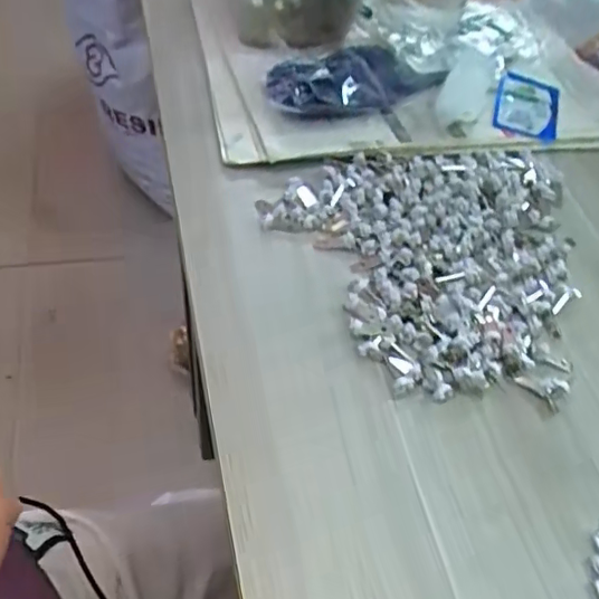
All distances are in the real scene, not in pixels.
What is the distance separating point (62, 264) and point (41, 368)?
26.9 cm

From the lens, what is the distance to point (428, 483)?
0.281 m

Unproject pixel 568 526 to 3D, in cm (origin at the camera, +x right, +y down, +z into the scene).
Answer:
(12.0, 10.2, 27.9)

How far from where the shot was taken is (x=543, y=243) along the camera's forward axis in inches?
14.43

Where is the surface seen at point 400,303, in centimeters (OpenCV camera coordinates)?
(5.3, 0.2, 32.9)

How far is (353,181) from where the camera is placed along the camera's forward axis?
1.233ft

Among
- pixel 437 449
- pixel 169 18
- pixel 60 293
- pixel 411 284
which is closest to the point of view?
pixel 437 449

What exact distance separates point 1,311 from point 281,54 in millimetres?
1106

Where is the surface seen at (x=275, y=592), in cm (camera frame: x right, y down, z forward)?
(-0.9, 11.5, 24.5)

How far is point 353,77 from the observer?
15.39 inches

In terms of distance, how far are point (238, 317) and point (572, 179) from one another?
23.7 centimetres

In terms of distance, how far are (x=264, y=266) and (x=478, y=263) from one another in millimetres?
119

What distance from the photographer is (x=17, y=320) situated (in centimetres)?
131.0

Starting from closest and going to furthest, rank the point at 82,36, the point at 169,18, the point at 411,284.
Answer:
the point at 411,284 < the point at 169,18 < the point at 82,36

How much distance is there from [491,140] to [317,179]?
12.5 centimetres

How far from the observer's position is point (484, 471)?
0.290m

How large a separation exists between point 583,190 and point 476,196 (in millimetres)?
82

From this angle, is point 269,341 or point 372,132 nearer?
point 269,341

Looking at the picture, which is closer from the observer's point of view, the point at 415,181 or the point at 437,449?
the point at 437,449

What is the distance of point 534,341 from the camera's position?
325 mm

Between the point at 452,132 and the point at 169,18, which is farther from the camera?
the point at 169,18

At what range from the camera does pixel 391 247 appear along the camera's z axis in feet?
1.142

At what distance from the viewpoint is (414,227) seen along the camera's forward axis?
358 millimetres
